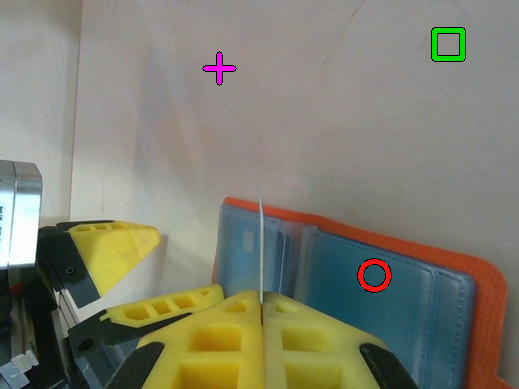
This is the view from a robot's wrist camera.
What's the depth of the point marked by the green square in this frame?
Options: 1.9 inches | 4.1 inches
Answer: 4.1 inches
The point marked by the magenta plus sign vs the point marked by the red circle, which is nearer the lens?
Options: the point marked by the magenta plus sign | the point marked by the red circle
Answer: the point marked by the red circle
